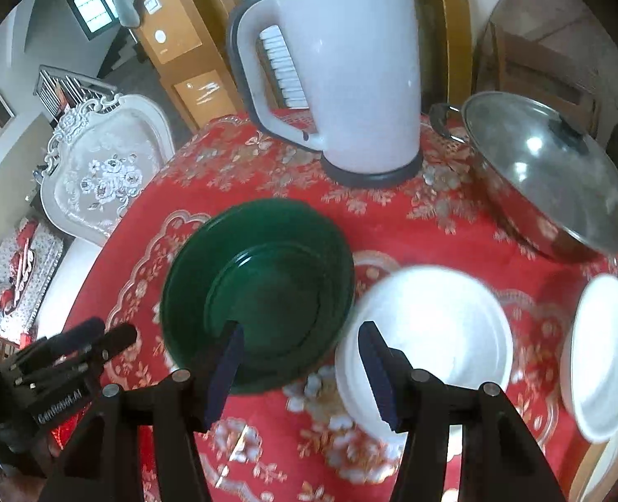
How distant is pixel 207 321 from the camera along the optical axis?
0.242 metres

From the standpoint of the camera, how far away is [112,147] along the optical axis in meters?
0.527

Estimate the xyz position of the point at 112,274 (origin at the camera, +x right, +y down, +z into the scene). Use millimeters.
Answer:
(-335, 37, 340)

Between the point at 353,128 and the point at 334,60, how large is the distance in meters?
0.077

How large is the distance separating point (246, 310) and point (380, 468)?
0.637ft

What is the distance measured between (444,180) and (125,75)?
2500mm

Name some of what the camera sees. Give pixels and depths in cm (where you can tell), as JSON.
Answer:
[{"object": "white electric kettle", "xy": [345, 71], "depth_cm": 18.2}, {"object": "glass lid", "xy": [544, 174]}, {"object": "white bowl", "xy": [428, 323], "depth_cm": 18.3}, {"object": "dark green bowl", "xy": [258, 298], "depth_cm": 24.9}]

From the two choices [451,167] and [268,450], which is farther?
[451,167]

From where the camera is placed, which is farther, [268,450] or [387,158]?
[387,158]

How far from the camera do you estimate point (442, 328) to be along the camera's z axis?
0.178m

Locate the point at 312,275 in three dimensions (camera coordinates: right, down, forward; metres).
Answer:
(0.003, 0.024, 0.246)

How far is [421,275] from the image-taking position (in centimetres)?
17.6

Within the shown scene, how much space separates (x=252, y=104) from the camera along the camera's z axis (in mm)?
215

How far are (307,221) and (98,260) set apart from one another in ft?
1.453

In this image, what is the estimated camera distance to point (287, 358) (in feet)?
0.680

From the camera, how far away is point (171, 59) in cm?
68.5

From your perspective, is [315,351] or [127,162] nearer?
[315,351]

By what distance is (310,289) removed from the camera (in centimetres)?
24.0
